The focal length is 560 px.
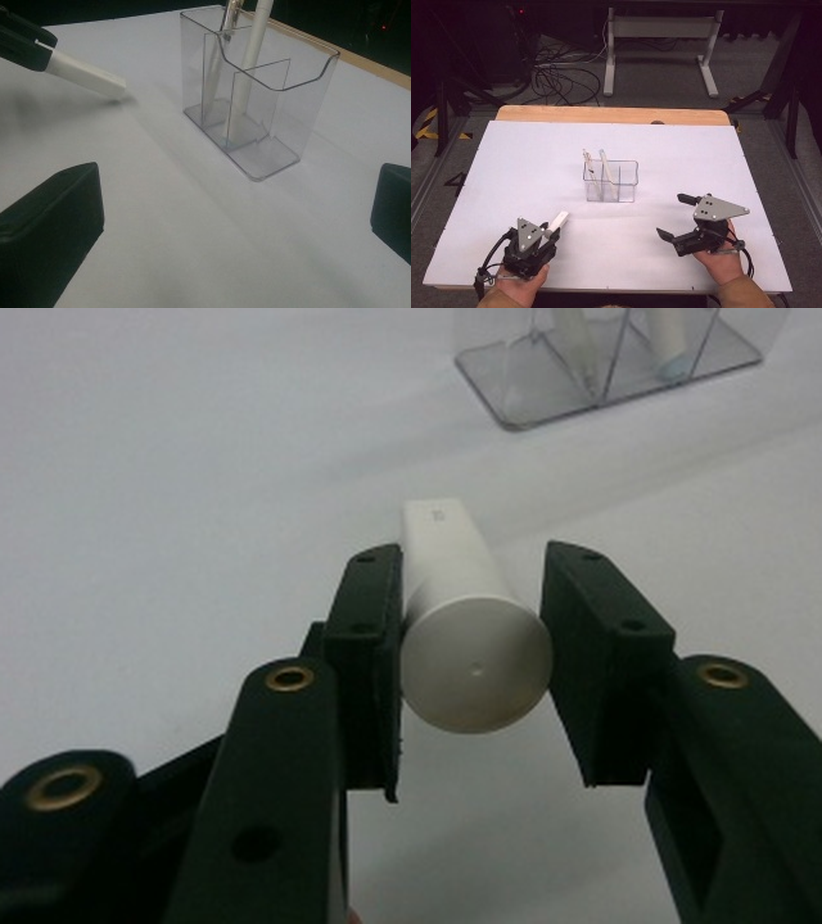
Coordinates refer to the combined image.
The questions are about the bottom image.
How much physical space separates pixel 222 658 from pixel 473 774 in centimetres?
8.4

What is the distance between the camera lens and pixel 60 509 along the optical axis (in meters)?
0.214

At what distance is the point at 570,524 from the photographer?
0.194 metres

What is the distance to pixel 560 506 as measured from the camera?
0.655ft

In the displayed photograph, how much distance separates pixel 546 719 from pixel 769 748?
0.318 ft

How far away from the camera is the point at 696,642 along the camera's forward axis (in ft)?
0.544

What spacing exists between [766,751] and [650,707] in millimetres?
21

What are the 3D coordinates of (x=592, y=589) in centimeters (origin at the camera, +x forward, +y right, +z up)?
(9.1, 3.0, 0.4)

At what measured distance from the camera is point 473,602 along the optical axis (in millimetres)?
92

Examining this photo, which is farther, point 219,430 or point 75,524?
point 219,430

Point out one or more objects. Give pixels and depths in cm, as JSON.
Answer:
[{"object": "white cylindrical tube", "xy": [463, 609], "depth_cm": 9.3}]

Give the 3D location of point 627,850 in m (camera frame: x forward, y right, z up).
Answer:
(0.136, 0.054, -0.059)

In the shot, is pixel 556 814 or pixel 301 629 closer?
pixel 556 814

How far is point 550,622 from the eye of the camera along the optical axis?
0.341 ft

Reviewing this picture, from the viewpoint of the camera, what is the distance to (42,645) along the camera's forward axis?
18.1cm

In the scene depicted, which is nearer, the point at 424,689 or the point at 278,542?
the point at 424,689

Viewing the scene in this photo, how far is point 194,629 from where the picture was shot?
18.1 cm

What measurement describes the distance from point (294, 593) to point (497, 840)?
0.325 ft
